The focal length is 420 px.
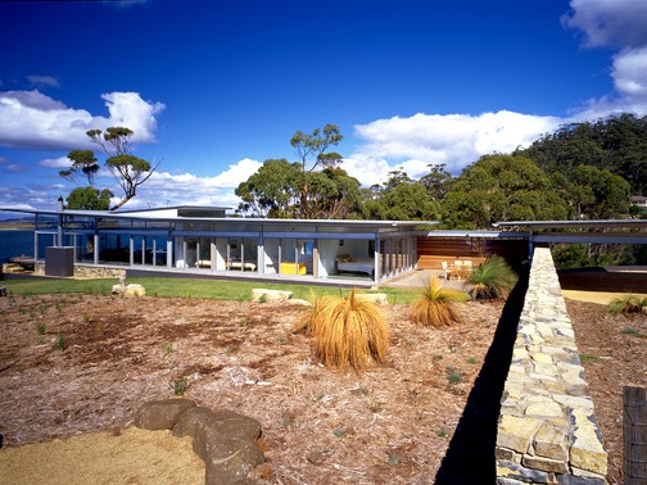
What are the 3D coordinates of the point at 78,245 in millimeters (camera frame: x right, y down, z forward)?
(-12893, 177, 23451)

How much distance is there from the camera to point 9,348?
7.57m

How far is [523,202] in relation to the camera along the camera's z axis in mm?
22220

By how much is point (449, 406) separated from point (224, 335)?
431 centimetres

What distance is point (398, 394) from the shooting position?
4.87m

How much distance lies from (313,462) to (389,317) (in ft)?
15.5

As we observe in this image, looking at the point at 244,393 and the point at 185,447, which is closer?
the point at 185,447

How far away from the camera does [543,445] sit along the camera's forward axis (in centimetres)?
209

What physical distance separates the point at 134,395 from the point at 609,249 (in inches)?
1141

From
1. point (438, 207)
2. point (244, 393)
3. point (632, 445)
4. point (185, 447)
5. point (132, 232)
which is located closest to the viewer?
point (632, 445)

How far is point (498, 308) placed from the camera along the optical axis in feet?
29.5

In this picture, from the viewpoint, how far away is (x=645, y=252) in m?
23.5

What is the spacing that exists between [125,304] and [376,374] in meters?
8.00

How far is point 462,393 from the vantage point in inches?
190

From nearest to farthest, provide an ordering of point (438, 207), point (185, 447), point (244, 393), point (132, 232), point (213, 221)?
point (185, 447) < point (244, 393) < point (213, 221) < point (132, 232) < point (438, 207)

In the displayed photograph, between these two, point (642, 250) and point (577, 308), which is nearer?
point (577, 308)

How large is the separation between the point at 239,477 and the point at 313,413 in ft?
3.77

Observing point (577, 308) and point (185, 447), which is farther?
point (577, 308)

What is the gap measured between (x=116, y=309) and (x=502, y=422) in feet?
32.9

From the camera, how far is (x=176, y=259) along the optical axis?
68.4ft

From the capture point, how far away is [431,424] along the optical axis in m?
4.22

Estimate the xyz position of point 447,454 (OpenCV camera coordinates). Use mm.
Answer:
(1132, 1928, 3684)

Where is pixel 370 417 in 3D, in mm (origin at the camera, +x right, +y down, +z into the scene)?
(512, 1867, 4401)
